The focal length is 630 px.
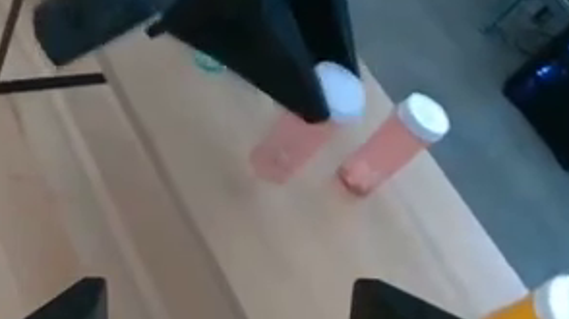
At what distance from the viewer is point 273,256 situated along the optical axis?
1.015ft

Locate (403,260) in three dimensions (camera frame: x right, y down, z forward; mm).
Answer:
(63, 56, 359)

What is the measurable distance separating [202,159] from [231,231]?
0.141 feet

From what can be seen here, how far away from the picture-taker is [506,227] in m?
2.433

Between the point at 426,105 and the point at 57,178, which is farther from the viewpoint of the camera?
the point at 57,178

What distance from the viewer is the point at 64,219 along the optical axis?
0.426 metres

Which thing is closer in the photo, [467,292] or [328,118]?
[328,118]

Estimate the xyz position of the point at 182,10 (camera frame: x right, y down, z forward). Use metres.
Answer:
(-0.038, -0.054, 0.230)

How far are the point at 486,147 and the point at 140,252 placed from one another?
7.968 ft

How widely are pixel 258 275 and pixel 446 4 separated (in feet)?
10.662

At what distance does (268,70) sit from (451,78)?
2770 mm

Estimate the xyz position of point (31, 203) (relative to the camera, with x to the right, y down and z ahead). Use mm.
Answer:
(-179, 31, 419)

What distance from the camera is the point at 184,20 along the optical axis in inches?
9.26

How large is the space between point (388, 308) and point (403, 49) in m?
2.834

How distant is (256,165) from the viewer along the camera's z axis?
1.028ft

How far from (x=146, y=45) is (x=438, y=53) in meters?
2.762

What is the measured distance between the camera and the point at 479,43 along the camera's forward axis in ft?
10.732

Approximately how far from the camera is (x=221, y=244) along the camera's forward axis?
0.975 feet

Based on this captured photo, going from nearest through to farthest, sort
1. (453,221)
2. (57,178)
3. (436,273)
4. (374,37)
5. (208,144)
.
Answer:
(208,144) < (436,273) < (453,221) < (57,178) < (374,37)

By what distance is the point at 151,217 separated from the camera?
469 mm

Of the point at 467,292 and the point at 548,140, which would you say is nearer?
the point at 467,292

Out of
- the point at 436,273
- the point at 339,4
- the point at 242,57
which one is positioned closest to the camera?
the point at 242,57

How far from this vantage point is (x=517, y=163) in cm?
275.1
